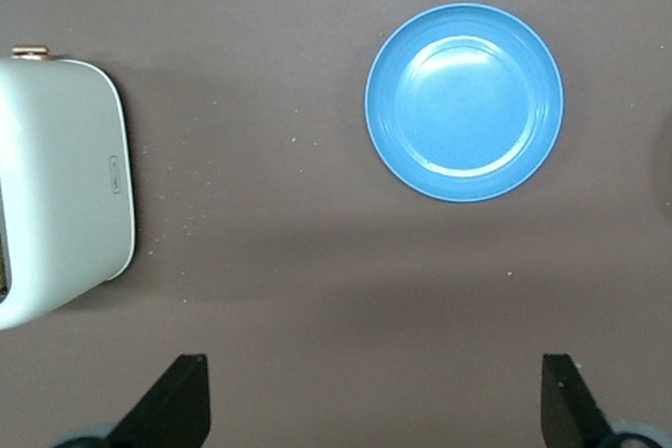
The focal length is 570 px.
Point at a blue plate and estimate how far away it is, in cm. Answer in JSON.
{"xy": [464, 88], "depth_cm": 58.2}
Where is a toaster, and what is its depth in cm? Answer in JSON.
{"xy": [44, 116], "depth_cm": 45.9}
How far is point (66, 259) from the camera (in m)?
0.477
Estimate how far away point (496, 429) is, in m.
0.627
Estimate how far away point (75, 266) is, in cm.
49.2
